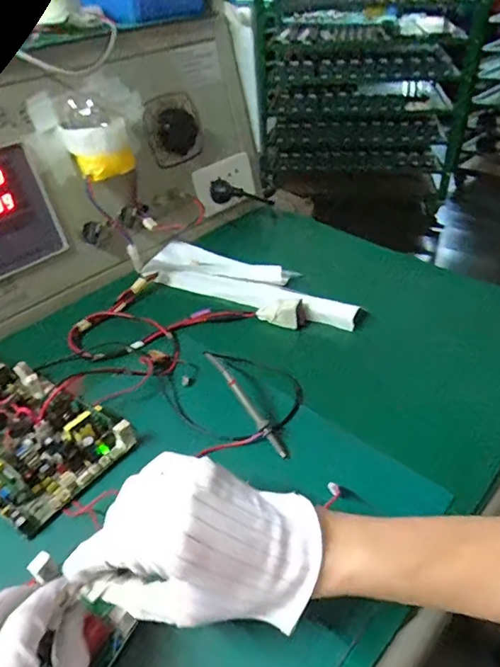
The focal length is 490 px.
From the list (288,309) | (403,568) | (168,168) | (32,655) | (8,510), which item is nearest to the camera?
(32,655)

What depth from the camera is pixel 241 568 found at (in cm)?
28.5

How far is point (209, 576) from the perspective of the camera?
0.28m

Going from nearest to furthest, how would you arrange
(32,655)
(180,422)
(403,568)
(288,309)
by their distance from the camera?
(32,655) < (403,568) < (180,422) < (288,309)

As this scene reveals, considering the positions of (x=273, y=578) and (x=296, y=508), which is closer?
(x=273, y=578)

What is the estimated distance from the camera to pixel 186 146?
0.77 metres

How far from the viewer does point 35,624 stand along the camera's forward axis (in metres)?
0.27

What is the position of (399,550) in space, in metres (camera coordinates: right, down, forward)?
(0.093, 0.135, 0.307)

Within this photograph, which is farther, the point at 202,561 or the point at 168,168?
the point at 168,168

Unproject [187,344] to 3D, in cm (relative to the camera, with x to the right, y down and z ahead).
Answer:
(-7.6, 1.3, 60.1)

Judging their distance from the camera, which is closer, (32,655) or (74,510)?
(32,655)

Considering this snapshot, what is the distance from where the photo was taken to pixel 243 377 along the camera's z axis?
55.2cm

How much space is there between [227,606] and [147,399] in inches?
10.40

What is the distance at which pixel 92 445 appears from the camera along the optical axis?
0.45 meters

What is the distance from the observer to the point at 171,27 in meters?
0.77

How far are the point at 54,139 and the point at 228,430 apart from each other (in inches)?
16.70

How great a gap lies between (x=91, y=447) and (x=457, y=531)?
12.44 inches

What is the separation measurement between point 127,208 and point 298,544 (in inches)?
21.85

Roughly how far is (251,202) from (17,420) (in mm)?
499

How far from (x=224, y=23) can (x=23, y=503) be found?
78.9 cm

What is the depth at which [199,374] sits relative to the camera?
0.56 metres

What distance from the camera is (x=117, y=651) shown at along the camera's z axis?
0.33 metres

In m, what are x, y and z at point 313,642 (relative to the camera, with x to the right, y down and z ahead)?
(0.044, 0.215, 0.344)
